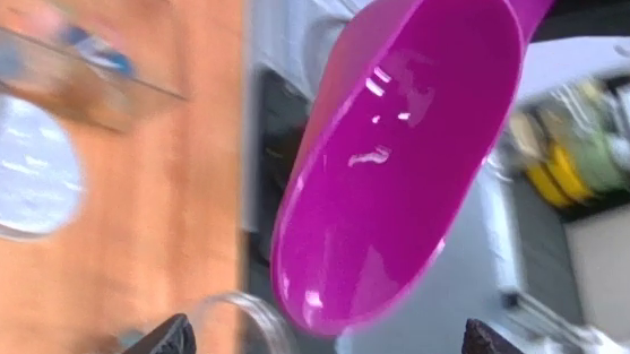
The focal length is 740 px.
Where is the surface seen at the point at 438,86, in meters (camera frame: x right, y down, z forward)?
(0.035, -0.025, 0.211)

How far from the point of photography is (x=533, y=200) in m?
3.630

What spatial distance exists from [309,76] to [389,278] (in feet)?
1.879

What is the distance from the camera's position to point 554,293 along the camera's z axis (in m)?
3.422

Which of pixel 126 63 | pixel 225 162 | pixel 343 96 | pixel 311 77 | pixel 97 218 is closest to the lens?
pixel 343 96

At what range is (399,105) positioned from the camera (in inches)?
8.25

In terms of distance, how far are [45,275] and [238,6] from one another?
0.365 meters

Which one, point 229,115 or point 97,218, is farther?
point 229,115

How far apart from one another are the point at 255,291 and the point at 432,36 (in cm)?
40.2

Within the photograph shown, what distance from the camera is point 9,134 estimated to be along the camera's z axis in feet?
1.417

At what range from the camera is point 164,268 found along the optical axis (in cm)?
50.7

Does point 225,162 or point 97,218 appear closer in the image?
point 97,218

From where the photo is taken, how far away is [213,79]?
0.635 m

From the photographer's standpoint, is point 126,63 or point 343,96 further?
point 126,63

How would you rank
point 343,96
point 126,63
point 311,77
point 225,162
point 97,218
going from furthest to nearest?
point 311,77
point 225,162
point 126,63
point 97,218
point 343,96

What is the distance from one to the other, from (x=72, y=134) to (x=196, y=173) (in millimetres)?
111

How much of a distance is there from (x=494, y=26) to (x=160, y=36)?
42.9cm

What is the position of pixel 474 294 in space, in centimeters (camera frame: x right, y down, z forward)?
(20.3, 15.0, 92.2)

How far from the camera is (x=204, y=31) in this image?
649mm

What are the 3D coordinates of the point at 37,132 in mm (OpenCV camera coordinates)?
(-166, -26, 448)

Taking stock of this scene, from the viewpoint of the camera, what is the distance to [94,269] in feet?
1.504

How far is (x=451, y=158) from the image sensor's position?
21.5 cm

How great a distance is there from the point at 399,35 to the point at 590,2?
9.2cm
